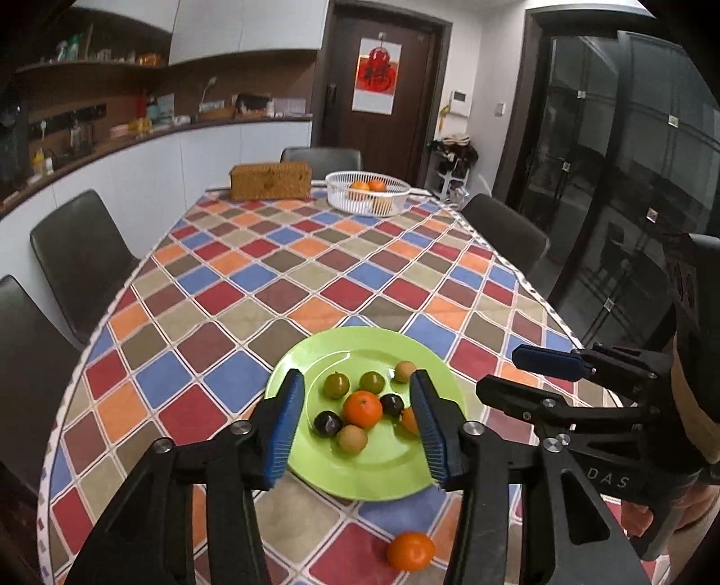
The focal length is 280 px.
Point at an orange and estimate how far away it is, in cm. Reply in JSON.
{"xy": [361, 409], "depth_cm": 25.7}
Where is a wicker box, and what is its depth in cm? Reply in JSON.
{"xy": [268, 179], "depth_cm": 74.1}
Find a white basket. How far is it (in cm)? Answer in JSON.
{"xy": [356, 202], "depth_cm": 73.4}
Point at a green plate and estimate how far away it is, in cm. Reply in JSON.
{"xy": [391, 468], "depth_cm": 23.1}
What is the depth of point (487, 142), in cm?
162.7
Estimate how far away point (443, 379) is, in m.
0.316
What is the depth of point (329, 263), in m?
0.523
